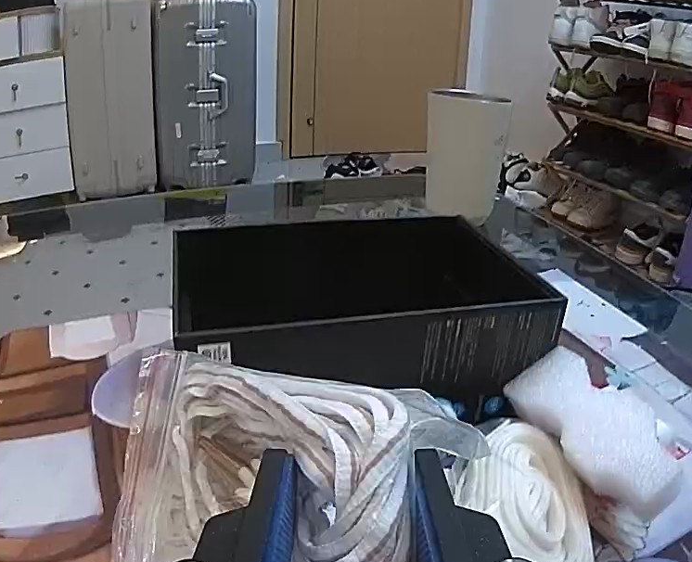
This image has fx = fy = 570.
- Compared with the point at column 503, row 361, is the point at column 426, row 508 closer to the camera?
- Yes.
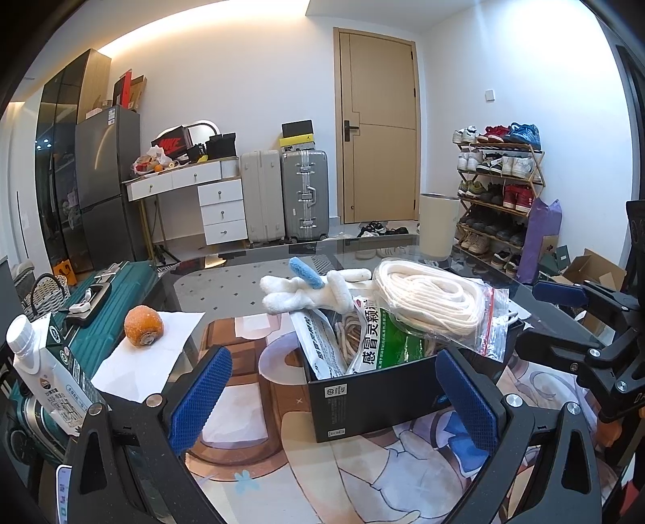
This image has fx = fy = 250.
- Compared with the point at column 367, row 222, is the point at column 271, row 201 closer to the camera?
- Yes.
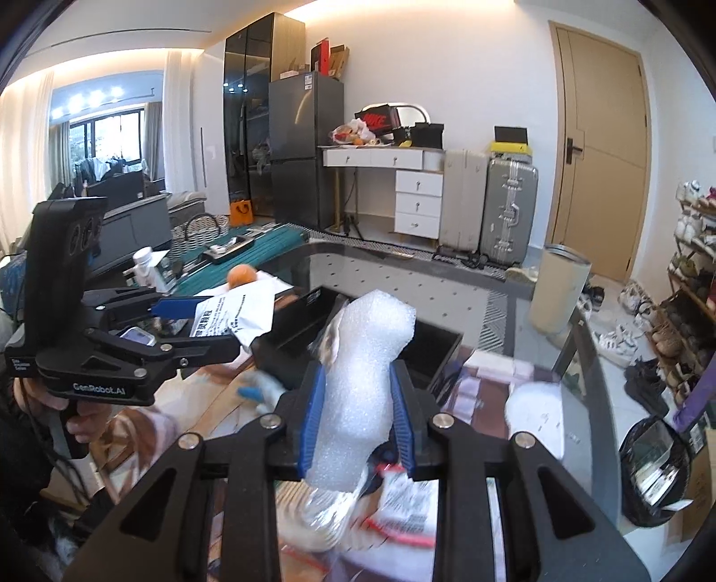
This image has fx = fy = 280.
- Compared with the point at column 160, row 178, is the point at column 270, row 74 closer to the camera?
- Yes.
